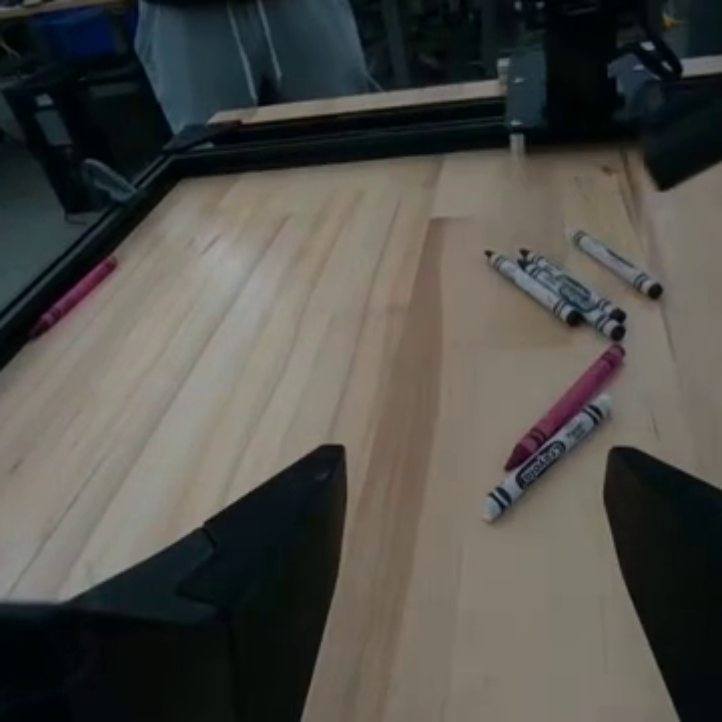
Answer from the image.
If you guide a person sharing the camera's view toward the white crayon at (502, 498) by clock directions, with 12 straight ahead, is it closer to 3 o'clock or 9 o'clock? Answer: 3 o'clock.
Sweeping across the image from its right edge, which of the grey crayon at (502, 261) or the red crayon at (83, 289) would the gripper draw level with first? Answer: The grey crayon.
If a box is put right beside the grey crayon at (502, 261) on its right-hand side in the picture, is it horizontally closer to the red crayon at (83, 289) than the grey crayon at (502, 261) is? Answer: No.
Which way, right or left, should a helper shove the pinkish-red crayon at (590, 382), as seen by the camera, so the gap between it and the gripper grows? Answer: Right.
